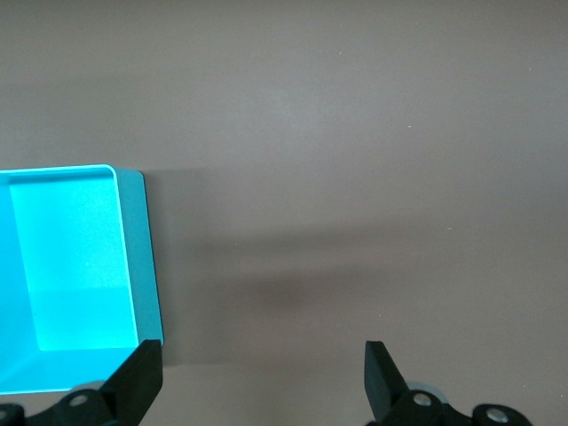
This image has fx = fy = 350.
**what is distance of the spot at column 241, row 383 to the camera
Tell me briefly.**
In camera coordinates, the spot at column 241, row 383 has a depth of 600 mm.

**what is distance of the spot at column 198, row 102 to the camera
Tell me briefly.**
In camera coordinates, the spot at column 198, row 102 has a depth of 528 mm.

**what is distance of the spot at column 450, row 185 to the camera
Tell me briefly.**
In camera coordinates, the spot at column 450, row 185 has a depth of 536 mm.

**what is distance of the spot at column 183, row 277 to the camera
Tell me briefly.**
In camera coordinates, the spot at column 183, row 277 has a depth of 573 mm.

